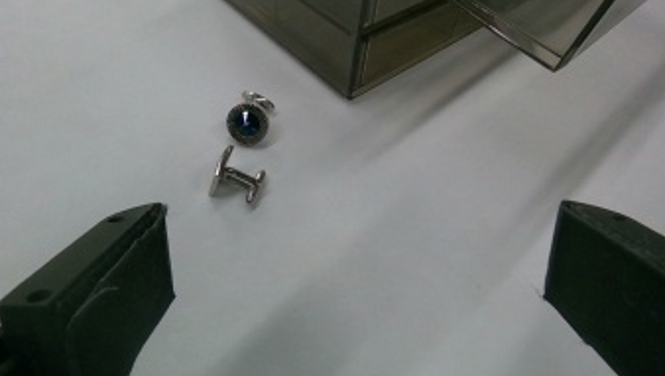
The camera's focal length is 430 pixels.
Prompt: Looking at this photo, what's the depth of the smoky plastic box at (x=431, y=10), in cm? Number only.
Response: 20.8

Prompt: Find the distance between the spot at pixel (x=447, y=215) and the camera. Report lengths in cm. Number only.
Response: 18.0

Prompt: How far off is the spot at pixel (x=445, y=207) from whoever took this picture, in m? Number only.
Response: 0.182

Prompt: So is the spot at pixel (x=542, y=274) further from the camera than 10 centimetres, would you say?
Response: Yep.

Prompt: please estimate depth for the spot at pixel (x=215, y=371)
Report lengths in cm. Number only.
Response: 13.5

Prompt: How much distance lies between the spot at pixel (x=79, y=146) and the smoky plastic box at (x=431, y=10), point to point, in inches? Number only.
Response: 6.8

